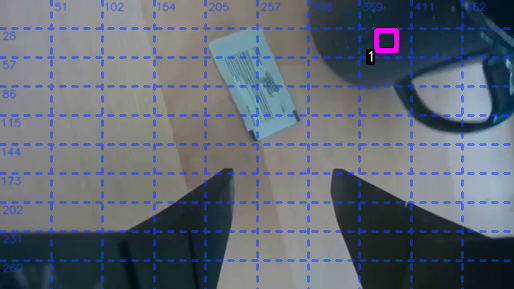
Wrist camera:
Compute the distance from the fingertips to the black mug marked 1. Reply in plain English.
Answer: It measures 8.8cm.
